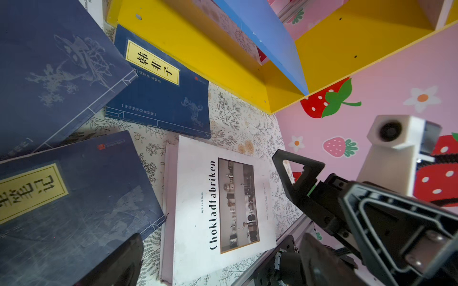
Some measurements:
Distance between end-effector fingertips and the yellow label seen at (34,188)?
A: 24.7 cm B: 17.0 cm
B
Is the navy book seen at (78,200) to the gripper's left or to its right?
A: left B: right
A
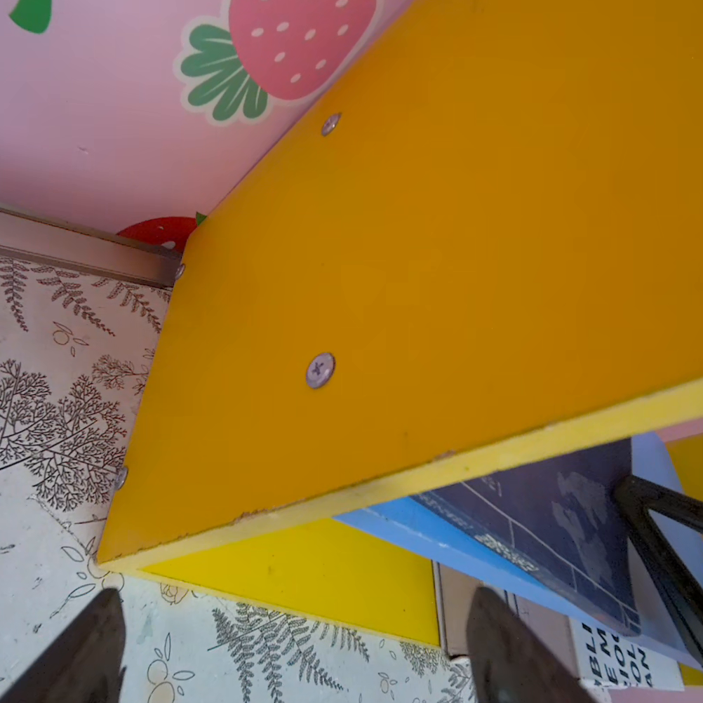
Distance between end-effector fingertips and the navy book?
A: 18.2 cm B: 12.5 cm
B
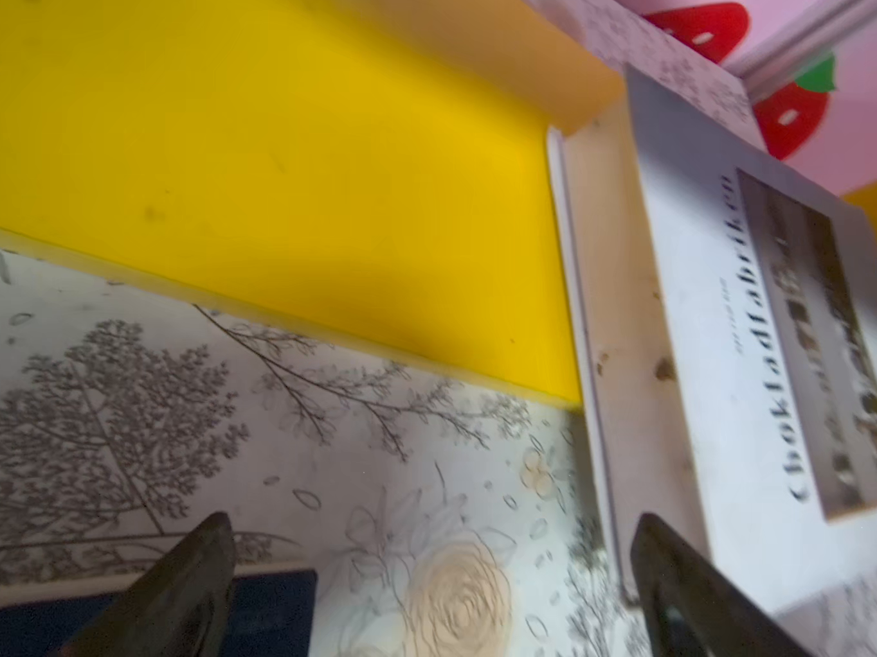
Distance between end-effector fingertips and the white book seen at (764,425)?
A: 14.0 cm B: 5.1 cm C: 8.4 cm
A
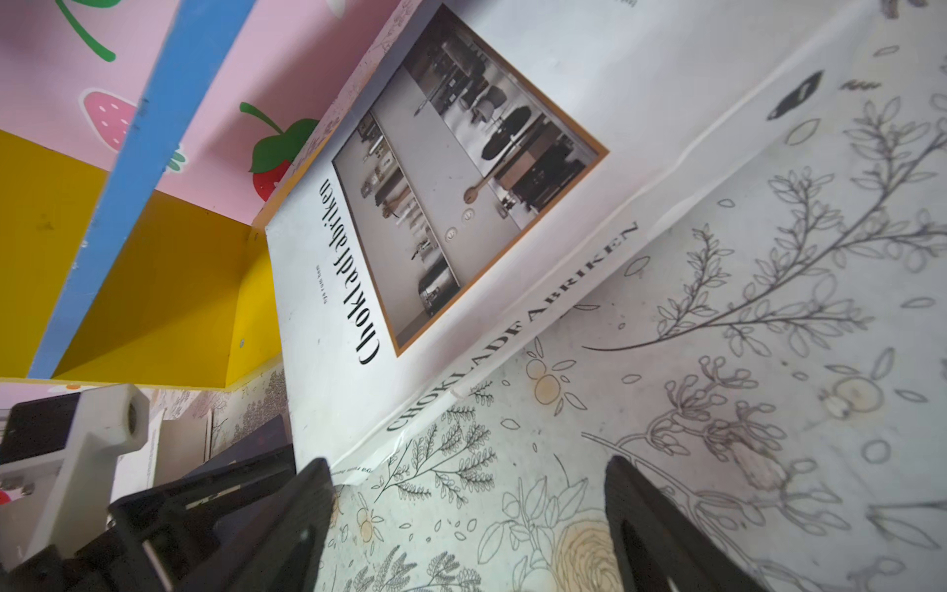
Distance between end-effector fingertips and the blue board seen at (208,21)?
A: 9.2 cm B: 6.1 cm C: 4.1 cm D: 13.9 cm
D
